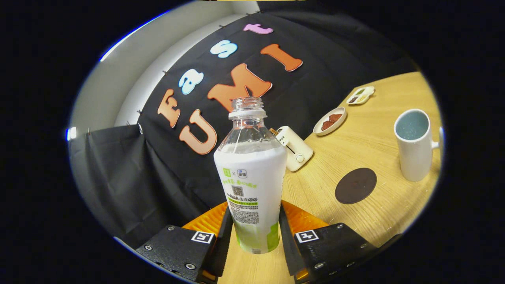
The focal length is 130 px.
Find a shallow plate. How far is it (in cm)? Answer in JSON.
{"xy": [330, 121], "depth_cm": 50.8}
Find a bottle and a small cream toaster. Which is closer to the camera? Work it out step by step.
Bottle: pixel (252, 185), depth ≈ 8.7 cm
Small cream toaster: pixel (294, 148), depth ≈ 39.9 cm
Depths: 8.7 < 39.9
Closer: bottle
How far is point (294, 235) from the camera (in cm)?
6.7
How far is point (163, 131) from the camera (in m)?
0.867
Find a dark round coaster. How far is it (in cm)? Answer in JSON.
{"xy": [356, 185], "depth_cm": 16.9}
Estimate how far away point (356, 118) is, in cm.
34.9
